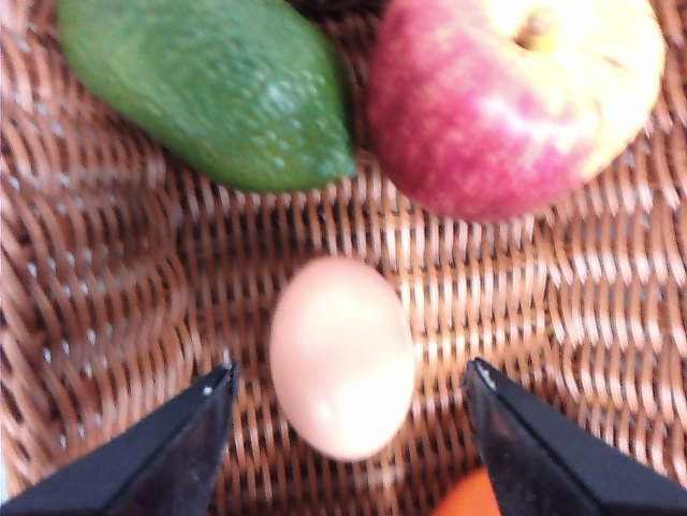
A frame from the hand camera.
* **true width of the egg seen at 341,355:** 1.7 inches.
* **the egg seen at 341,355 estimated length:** 2.3 inches.
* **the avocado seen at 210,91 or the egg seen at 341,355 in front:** The avocado.
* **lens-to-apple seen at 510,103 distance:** 4.0 inches.
